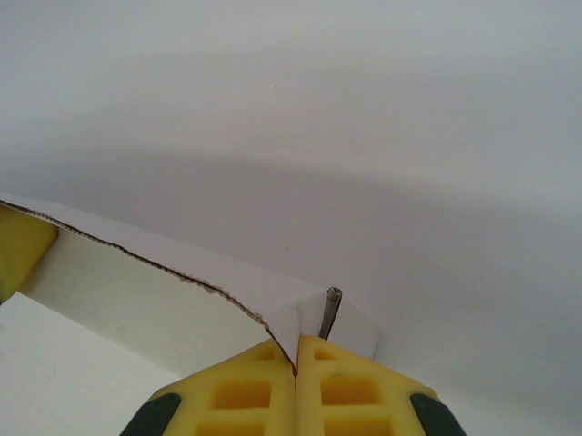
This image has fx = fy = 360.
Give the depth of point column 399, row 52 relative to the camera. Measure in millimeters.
Roughly 243 mm.
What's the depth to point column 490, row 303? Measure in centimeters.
Roughly 17.4 cm.
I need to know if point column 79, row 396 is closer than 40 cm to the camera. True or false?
True.
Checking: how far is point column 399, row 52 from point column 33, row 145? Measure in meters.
Roughly 0.371 m.
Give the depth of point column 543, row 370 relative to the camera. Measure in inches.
Roughly 6.2 in.
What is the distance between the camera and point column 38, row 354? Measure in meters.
Roughly 0.271 m.
